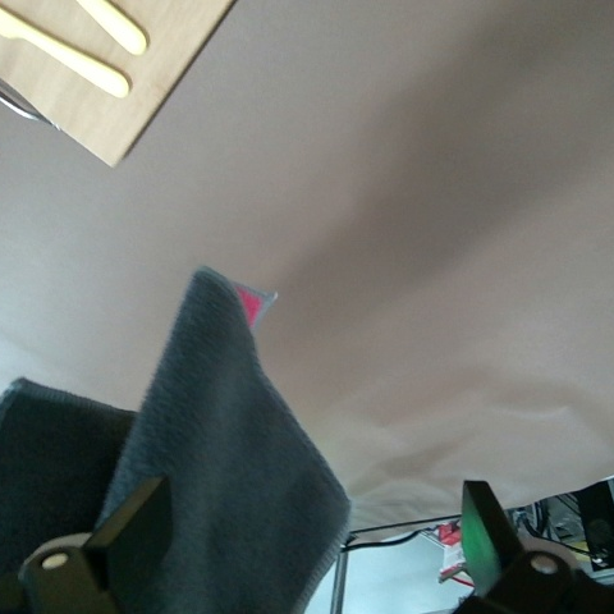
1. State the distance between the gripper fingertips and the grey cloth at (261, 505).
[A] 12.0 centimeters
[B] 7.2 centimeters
[B] 7.2 centimeters
